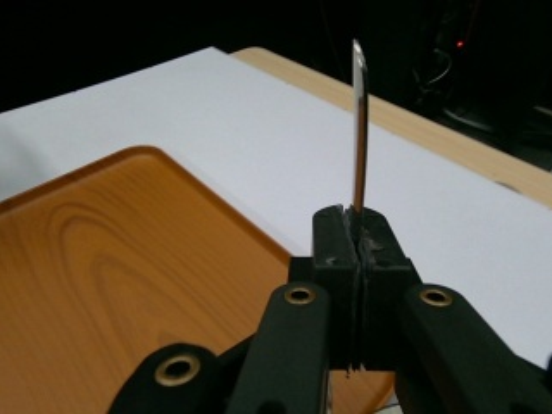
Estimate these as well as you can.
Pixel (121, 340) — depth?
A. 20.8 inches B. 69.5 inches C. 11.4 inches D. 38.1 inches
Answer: C
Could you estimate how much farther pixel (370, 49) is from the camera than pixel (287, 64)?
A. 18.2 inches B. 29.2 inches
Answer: B
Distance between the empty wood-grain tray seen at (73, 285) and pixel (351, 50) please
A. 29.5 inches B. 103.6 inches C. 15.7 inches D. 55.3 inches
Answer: D
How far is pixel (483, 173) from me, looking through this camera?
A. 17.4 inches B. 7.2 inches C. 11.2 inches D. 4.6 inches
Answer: A
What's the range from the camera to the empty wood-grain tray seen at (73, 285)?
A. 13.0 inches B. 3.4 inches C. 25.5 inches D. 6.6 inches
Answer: A
